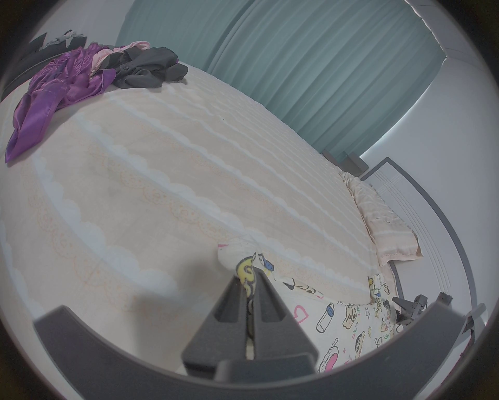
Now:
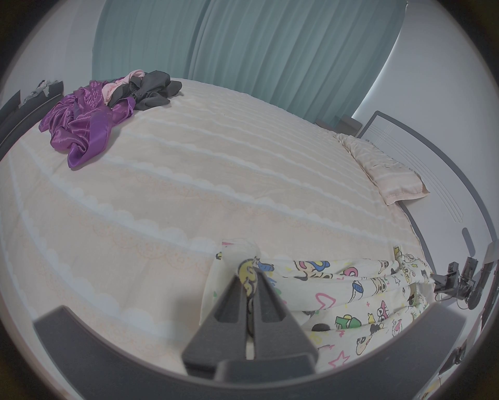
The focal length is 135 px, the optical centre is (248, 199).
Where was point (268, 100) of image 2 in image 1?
[281, 117]
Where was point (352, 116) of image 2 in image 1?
[360, 156]
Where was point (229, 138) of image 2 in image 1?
[213, 157]
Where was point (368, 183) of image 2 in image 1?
[367, 239]
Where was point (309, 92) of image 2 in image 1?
[325, 121]
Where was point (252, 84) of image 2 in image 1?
[270, 96]
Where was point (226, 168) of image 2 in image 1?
[178, 225]
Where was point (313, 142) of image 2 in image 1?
[321, 180]
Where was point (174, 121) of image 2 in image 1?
[145, 112]
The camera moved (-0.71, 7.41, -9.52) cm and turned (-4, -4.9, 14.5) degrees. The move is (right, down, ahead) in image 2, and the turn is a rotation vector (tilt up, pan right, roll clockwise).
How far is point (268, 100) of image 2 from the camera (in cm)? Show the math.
Same point in image 1: (281, 117)
Lens distortion: too large to triangulate
Depth by eye ~ 115.3 cm
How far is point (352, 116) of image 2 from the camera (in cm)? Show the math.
Same point in image 1: (360, 156)
Lens distortion: too large to triangulate
Depth by eye ~ 112.7 cm
